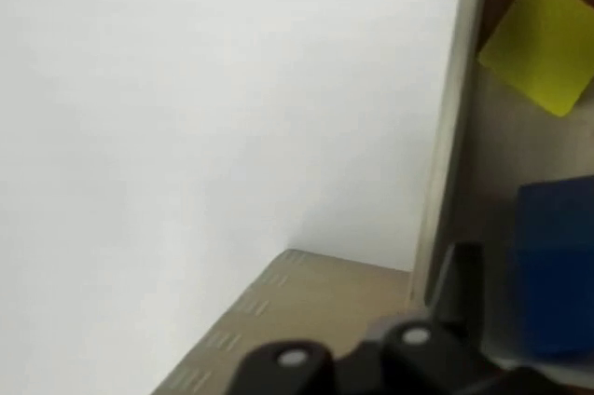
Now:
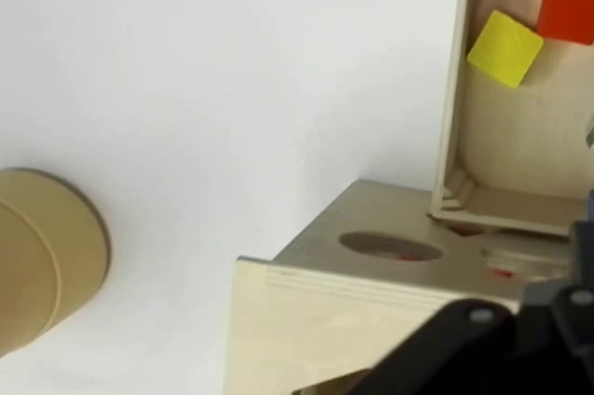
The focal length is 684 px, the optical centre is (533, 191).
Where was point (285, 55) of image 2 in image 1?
[160, 34]
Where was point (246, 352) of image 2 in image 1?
out of view
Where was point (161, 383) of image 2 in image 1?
out of view
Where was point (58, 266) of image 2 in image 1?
out of view
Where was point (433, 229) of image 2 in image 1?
hidden
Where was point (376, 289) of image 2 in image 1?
out of view
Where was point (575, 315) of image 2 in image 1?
on the gripper
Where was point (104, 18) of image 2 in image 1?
out of view
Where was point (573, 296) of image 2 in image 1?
on the gripper
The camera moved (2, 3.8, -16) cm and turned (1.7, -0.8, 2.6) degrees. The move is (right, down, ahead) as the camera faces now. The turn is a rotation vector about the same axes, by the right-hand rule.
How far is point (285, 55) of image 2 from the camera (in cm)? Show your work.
In image 1: (160, 34)
Lens distortion: small
Without the rotation = (160, 34) rotated by (-1.7, 0.8, -2.6) degrees = (168, 73)
Disparity in x = 168 - 285 = -117 px
Pixels from centre = 168 - 533 = -365 px
Depth = (focal length * move right - pixels from centre * move ahead) / disparity = (684 * 2 - (-365) * (-16)) / (-117) = (1368 - 5840) / (-117) = -4472 / (-117) = 38.2 cm
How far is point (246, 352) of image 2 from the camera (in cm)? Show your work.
In image 1: out of view, so can't triangulate
Depth ≈ 28.4 cm
